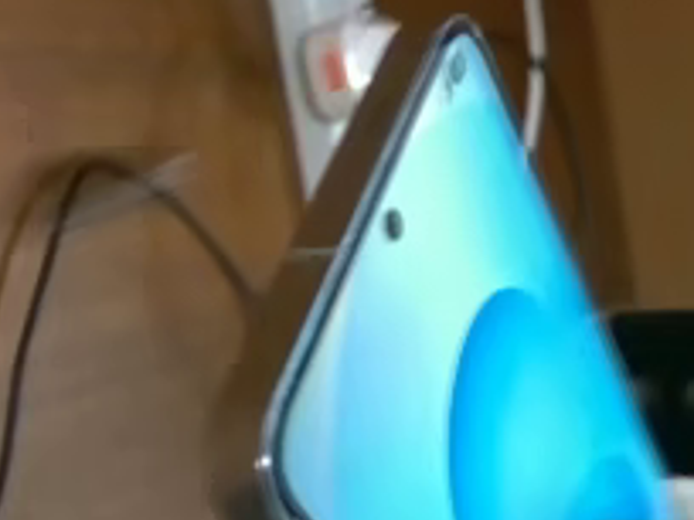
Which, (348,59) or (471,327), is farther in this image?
(348,59)

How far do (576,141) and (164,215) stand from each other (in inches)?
17.25

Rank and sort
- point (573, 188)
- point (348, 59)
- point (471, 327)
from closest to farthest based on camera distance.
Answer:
point (471, 327) → point (348, 59) → point (573, 188)

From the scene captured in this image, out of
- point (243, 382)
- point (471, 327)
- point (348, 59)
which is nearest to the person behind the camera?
point (243, 382)

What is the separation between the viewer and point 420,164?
129 mm

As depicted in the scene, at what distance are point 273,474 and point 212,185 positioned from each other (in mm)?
438

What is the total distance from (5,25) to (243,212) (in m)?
0.139

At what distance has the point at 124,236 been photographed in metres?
0.490

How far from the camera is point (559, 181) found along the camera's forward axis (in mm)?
827

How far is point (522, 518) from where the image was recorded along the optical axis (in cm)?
14.9

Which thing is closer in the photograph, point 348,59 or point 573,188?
point 348,59

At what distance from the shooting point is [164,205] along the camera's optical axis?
51.1 centimetres

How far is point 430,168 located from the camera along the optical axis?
0.130 meters

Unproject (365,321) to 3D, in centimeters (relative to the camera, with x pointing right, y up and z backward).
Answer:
(0.2, -0.6, -11.8)

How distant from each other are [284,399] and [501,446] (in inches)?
1.91

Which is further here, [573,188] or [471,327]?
[573,188]

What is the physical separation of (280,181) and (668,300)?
17.96 inches

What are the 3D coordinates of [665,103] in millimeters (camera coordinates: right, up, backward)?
(263, 131, -892)

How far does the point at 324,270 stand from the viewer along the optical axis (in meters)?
0.114

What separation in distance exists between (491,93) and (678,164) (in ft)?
2.599

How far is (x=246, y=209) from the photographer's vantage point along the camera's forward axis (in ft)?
1.813

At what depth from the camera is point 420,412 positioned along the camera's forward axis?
0.415ft

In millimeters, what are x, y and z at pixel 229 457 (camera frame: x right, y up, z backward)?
(-10, -18, -105)
